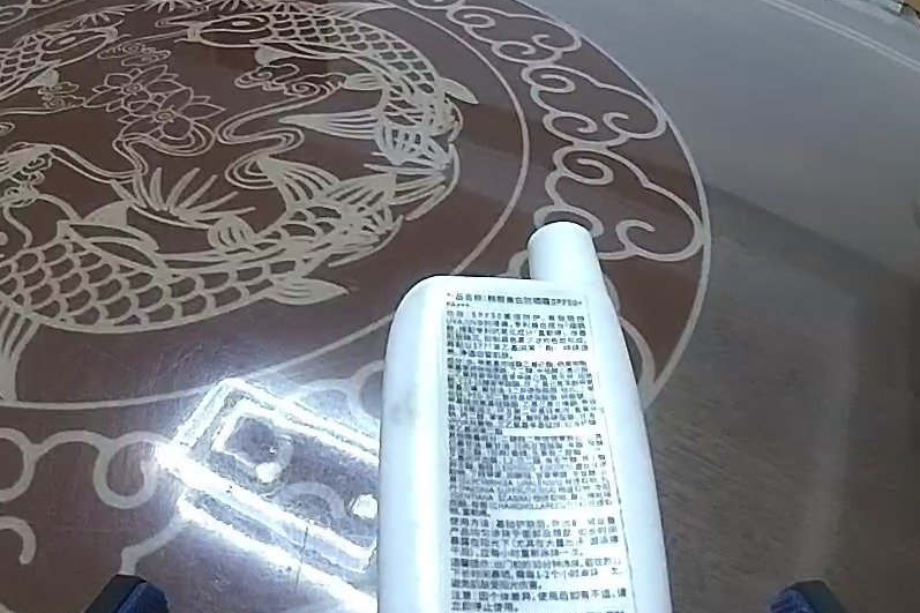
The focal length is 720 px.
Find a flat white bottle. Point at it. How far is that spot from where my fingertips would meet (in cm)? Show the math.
Where the fingertips would meet: pixel (470, 578), depth ≈ 12.9 cm
Flat white bottle: pixel (522, 498), depth ≈ 11.9 cm
Ahead = object depth - fingertip depth = 11.9 - 12.9 = -1.0 cm
Right of the fingertips ≈ 0.9 cm
Down from the fingertips ≈ -1.7 cm
Straight-line distance = √(ahead² + right² + down²) = √((-1.0)² + 0.9² + (-1.7)²) = 2.2 cm
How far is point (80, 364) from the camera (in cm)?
14.7
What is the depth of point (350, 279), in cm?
17.0
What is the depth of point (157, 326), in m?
0.156
